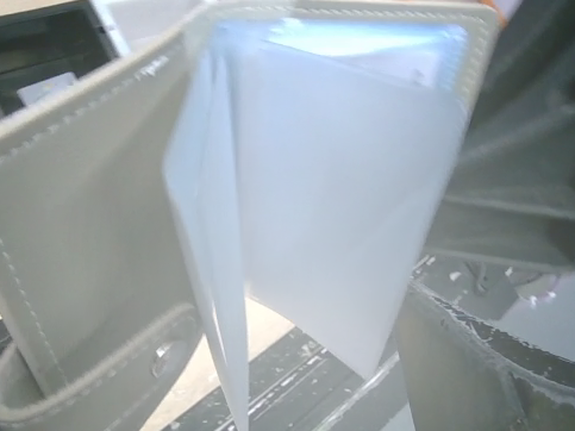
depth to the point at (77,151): 79 millimetres.
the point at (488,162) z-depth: 139 millimetres.
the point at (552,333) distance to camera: 668 millimetres.
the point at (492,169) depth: 141 millimetres.
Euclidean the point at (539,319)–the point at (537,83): 633 millimetres.
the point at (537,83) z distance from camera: 132 millimetres.
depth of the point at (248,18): 110 millimetres.
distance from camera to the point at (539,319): 664 millimetres.
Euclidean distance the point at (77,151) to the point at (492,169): 116 millimetres.
